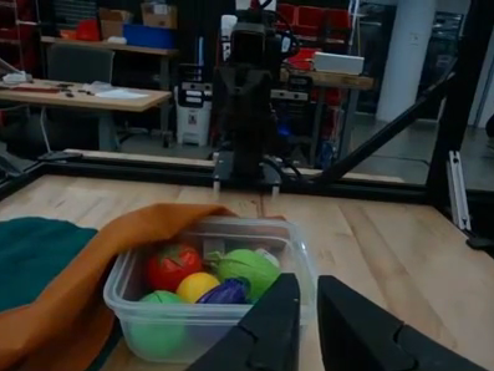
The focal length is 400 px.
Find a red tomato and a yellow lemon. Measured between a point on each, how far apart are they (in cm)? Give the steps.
Red tomato: at (176, 262), depth ~ 38.3 cm
Yellow lemon: at (200, 281), depth ~ 36.2 cm
Offset across the image ~ 3.2 cm
Depth offset = 38.3 - 36.2 = 2.1 cm
Distance = sqrt(offset across the image**2 + depth offset**2) = sqrt(3.2**2 + 2.1**2) = 3.8 cm
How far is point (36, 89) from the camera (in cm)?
215.7
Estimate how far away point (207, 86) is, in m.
0.55
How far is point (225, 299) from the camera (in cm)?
32.5
